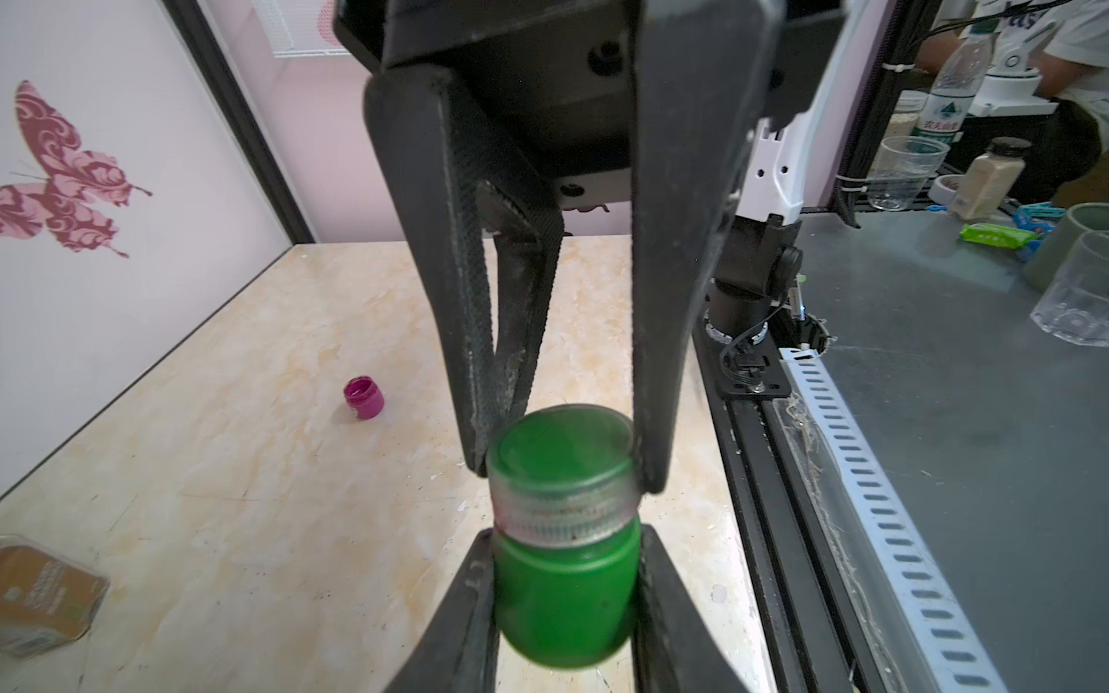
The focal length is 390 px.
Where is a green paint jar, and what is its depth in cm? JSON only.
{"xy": [564, 484], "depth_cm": 7.1}
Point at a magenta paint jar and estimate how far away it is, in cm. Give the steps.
Position in the image: (364, 395)
Endpoints: (351, 380), (377, 414)
Size in pixels = √((377 − 351)² + (414 − 380)²) = 43 px
Real size ≈ 4.6 cm
Distance from the camera = focal length × real size ÷ size in pixels = 390 × 4.6 ÷ 43 = 41.7 cm
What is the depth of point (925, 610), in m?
0.264
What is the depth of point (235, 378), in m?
0.491
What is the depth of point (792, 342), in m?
0.464
